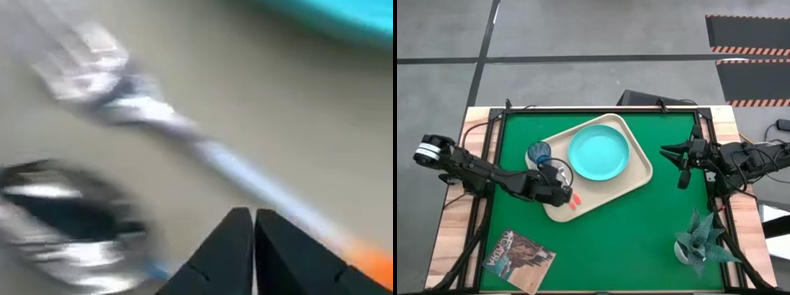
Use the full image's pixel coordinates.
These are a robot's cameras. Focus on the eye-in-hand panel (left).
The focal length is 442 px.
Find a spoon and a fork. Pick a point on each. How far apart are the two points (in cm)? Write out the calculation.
Spoon: pixel (60, 227), depth ≈ 13.2 cm
Fork: pixel (143, 112), depth ≈ 14.9 cm
Offset in the image plane ≈ 4.2 cm
Depth offset = 14.9 − 13.2 = 1.7 cm
Distance = √(offset in the image plane² + depth offset²) = √(4.2² + 1.7²) = 4.5 cm
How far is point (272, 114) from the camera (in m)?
0.162
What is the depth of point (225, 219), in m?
0.098
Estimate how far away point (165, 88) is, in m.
0.155
